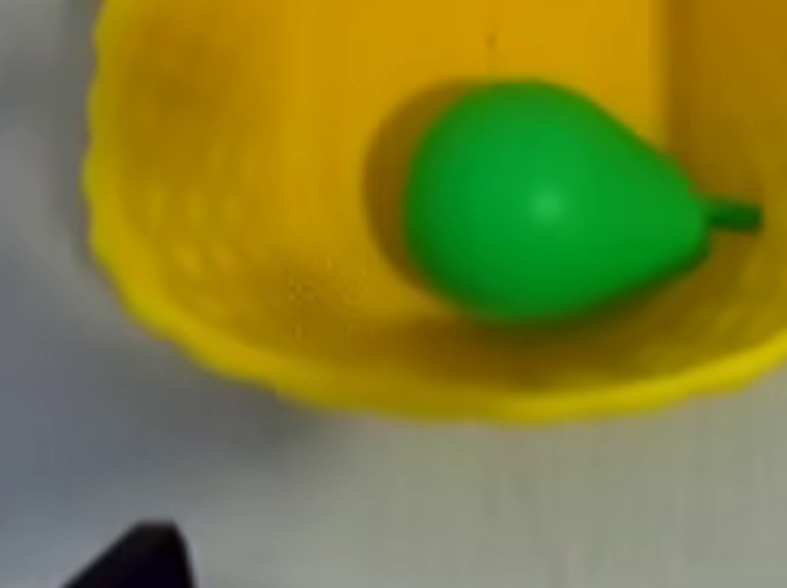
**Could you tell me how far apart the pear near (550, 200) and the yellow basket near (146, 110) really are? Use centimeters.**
10.9

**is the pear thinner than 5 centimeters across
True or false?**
False.

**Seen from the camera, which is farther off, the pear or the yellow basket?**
pear

